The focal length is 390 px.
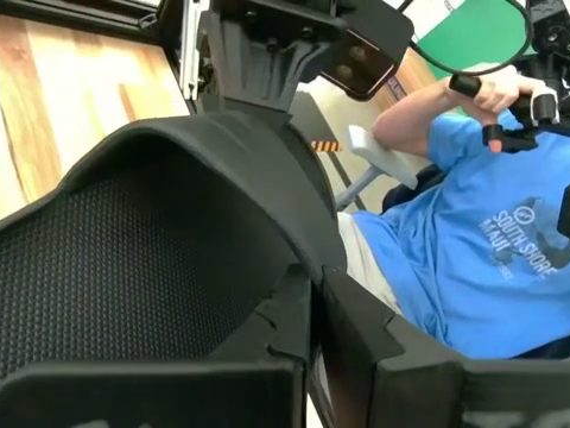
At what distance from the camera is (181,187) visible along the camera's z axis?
0.477 ft

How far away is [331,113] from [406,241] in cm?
204.2

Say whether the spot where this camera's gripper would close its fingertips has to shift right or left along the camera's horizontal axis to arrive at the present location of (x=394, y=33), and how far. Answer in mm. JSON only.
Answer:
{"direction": "right", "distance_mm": 45}

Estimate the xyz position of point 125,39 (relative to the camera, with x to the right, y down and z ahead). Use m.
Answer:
(-0.236, -0.257, 0.567)

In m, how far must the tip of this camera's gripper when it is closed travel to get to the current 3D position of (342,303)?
0.031

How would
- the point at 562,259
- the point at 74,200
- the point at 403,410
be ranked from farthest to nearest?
the point at 562,259, the point at 74,200, the point at 403,410

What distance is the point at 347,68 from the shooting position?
0.659 ft

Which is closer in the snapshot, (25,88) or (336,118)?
(25,88)

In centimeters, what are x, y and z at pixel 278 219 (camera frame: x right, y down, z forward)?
(-0.2, 0.1, 10.0)

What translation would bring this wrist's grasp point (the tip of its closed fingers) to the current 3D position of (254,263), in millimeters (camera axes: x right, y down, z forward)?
(-22, -1, 38)

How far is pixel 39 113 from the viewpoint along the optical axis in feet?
1.391

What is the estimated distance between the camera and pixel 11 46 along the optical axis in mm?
448

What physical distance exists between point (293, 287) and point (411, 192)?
3.480 feet

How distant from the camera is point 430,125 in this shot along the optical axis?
933 mm

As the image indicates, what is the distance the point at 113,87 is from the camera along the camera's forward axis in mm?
505

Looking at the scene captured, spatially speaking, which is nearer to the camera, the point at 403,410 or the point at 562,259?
the point at 403,410

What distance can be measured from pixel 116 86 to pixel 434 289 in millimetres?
736

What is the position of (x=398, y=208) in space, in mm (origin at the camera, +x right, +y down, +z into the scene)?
(311, -15, 1057)

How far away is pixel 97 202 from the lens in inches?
5.19

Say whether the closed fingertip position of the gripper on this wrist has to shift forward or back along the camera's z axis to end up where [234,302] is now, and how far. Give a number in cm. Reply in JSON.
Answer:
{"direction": "forward", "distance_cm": 3.3}

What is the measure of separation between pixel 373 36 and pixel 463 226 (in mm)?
808

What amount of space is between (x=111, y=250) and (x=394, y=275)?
808 millimetres

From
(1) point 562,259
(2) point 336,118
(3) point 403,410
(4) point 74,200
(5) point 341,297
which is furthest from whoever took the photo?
(2) point 336,118

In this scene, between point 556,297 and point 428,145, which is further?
point 428,145

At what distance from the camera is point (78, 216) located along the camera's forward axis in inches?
5.00

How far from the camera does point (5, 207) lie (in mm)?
354

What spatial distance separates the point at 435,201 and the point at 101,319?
3.137 feet
